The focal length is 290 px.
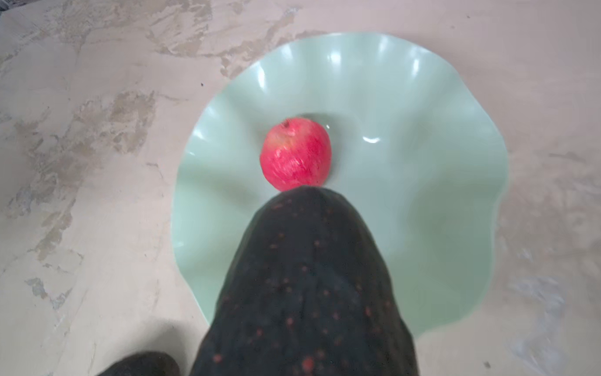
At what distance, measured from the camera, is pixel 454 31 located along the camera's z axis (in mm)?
277

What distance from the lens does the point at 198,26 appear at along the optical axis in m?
0.385

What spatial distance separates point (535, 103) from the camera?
0.235 metres

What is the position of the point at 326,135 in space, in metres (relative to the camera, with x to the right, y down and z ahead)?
(0.020, -0.038, 0.233)

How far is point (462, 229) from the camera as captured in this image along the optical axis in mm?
171

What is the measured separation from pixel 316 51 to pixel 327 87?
1.11 inches

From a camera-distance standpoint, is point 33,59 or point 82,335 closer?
point 82,335

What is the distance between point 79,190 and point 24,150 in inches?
5.44

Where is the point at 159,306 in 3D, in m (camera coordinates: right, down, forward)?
(-0.132, 0.104, 0.272)

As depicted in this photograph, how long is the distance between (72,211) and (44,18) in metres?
0.378

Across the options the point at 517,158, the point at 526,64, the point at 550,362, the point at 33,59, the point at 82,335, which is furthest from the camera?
the point at 33,59

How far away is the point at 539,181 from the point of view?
0.708ft

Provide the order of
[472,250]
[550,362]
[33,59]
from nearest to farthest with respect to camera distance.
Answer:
[472,250] → [550,362] → [33,59]

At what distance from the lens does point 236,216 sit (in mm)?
253

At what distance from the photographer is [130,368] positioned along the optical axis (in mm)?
212

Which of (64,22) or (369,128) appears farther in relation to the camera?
(64,22)

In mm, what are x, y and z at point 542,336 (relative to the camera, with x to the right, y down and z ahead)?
(156, 89, 186)

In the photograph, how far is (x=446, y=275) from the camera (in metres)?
0.165

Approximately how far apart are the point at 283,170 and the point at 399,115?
0.099 m

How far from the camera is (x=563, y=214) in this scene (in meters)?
0.205

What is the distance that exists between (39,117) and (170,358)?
391 mm

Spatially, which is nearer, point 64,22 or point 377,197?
point 377,197

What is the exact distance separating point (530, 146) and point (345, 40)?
0.160 metres
